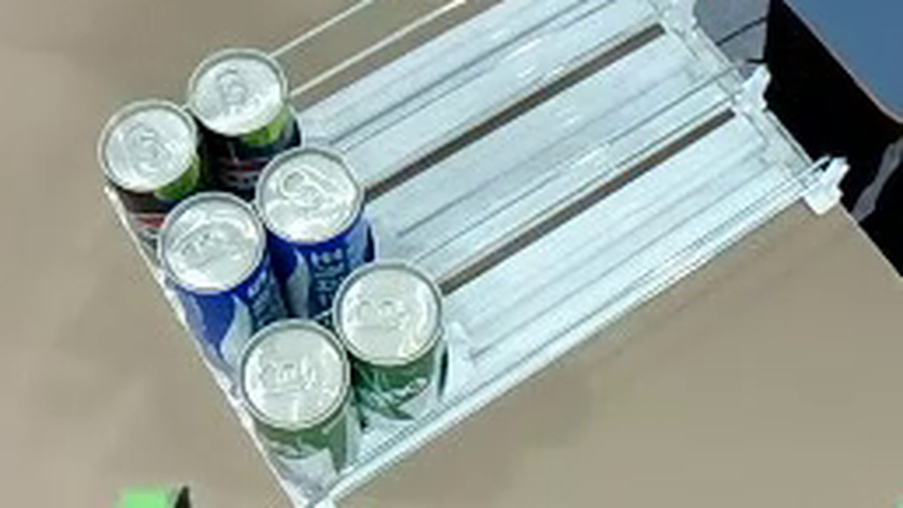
1. Grasp planning: width of the green can seen at <390, 320>?
Options: 1.1 cm | 2.2 cm | 4.5 cm
4.5 cm
2. How far does the green can seen at <390, 320> lie from the point of view of this shot?
Options: 29.0 cm | 57.9 cm
57.9 cm
